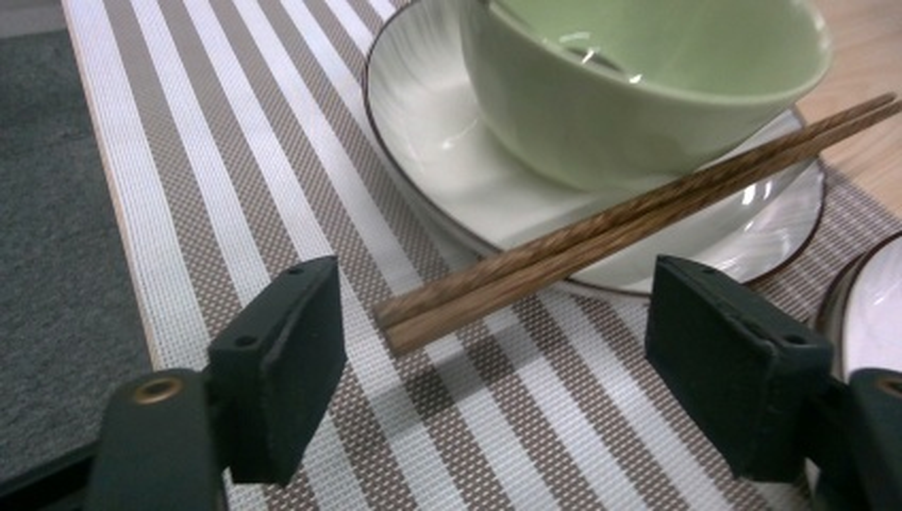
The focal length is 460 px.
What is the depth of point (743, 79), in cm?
17.5
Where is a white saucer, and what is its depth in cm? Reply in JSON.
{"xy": [496, 205], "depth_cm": 18.7}
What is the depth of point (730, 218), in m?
0.184
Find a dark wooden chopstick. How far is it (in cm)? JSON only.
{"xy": [426, 314], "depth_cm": 11.2}
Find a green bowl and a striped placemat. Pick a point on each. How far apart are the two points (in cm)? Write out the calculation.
Green bowl: at (717, 58), depth ≈ 18.7 cm
Striped placemat: at (524, 418), depth ≈ 14.1 cm
Gap across the image ≈ 15.6 cm
Depth gap = 18.7 - 14.1 = 4.6 cm
Total distance = sqrt(gap across the image^2 + depth gap^2) = sqrt(15.6^2 + 4.6^2) = 16.3 cm
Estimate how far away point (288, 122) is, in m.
0.197
